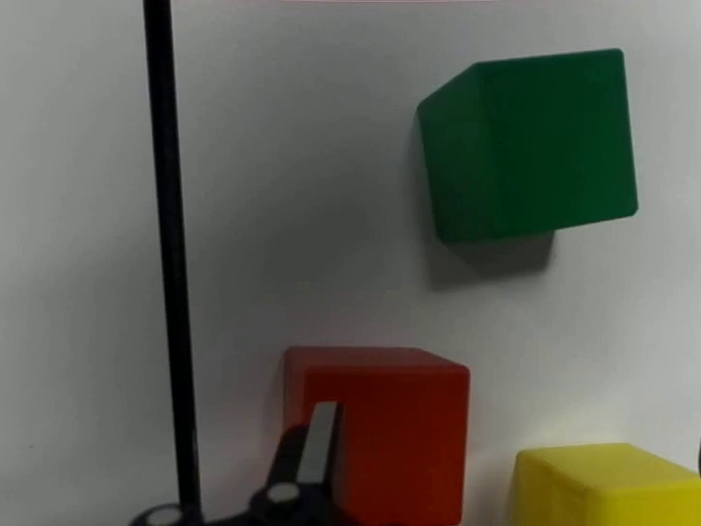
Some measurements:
Which direction, left or right, would you tug the yellow block @ (611,507) to get it farther from the middle of the image?
Right
From the camera's view, would pushing the yellow block @ (611,507) on its right side make it slide toward the red block @ (399,388)?
Yes
Which sideways nudge to the green block @ (526,120) is the risky one with the red block @ (399,388) nearby, left or right from the camera's view?
Left
